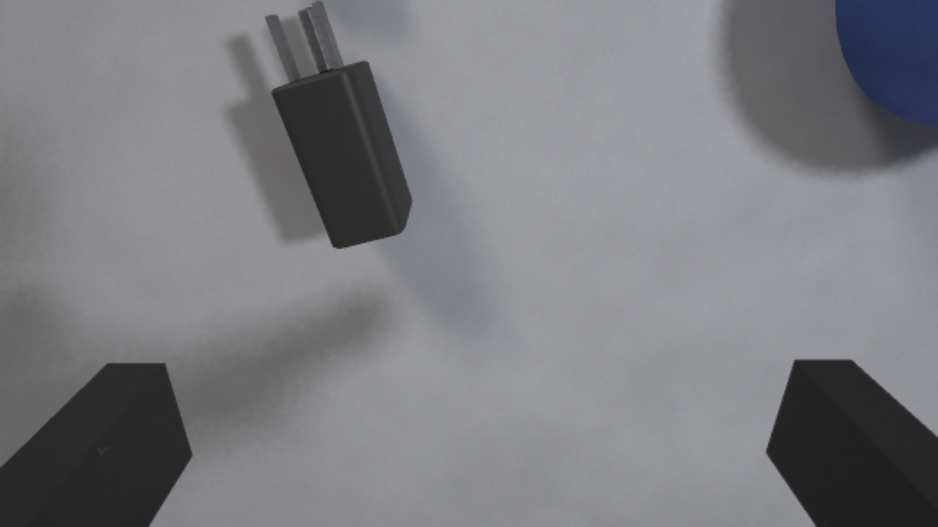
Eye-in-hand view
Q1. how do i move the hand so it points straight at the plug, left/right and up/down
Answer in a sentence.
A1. Pointing the fingers straight at the plug calls for a shift of 3.5 cm left and 2.7 cm up.

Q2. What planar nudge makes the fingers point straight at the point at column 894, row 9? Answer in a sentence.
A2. In the wrist camera view, aligning the jaws with the point at column 894, row 9 takes a move of 10.8 cm right and 5.8 cm up.

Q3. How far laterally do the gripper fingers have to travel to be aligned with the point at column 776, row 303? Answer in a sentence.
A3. The lateral move that lines the hand up with the point at column 776, row 303 is 11.4 cm right.

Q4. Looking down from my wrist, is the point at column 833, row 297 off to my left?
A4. no

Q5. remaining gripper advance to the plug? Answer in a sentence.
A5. Counting only the direction the gripper points, the plug is ahead of the jaw tips by 7.4 cm.

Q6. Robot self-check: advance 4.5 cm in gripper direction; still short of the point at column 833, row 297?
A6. yes

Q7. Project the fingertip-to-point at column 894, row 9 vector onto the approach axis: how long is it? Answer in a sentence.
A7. Only counting the approach direction, the point at column 894, row 9 is forward of the fingertip plane by 8.2 cm.

